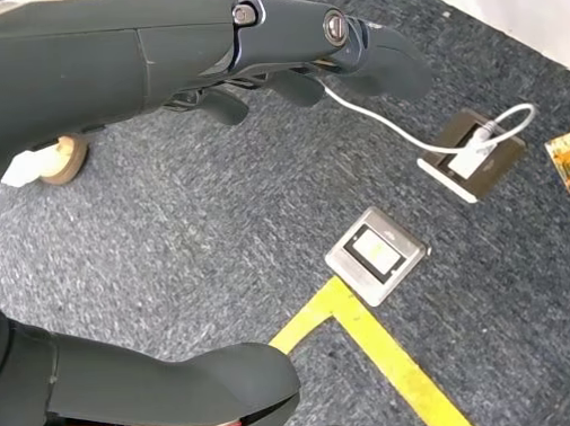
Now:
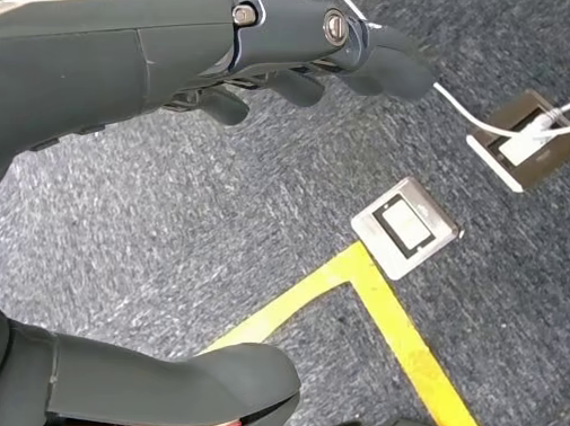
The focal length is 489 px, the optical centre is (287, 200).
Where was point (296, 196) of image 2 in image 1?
[269, 244]
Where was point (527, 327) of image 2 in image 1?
[507, 327]
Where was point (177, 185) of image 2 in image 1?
[156, 253]
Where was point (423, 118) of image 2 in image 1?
[375, 151]
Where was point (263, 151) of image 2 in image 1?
[232, 207]
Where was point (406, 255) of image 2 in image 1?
[382, 280]
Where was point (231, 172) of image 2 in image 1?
[205, 232]
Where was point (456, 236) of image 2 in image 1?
[424, 253]
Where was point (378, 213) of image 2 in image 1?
[349, 246]
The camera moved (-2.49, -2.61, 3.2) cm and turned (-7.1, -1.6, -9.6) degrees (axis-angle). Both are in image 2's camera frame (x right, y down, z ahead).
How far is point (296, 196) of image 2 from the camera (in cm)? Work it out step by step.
Same point in image 1: (269, 244)
Lens distortion: small
Corrected for the turn = (269, 244) rotated by (7.1, 1.6, 9.6) degrees = (281, 181)
Parallax in x = 281 − 296 = -15 px
Pixels from centre = 281 − 287 = -6 px
Depth = (focal length × move right − pixels from centre × move ahead) / parallax = (489 × (-2.49) − (-6) × 3.2) / (-15) = (-1217.61 − (-19.2)) / (-15) = -1198.41 / (-15) = 79.9 cm
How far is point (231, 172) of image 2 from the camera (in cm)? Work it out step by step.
Same point in image 1: (205, 232)
Lens distortion: small
Corrected for the turn = (205, 232) rotated by (7.1, 1.6, 9.6) degrees = (220, 159)
Parallax in y = 159 − 172 = -13 px
Pixels from centre = 159 − 200 = -41 px
Depth = (focal length × move down − pixels from centre × move ahead) / parallax = (489 × (-2.61) − (-41) × 3.2) / (-13) = (-1276.29 − (-131.2)) / (-13) = -1145.09 / (-13) = 88.1 cm
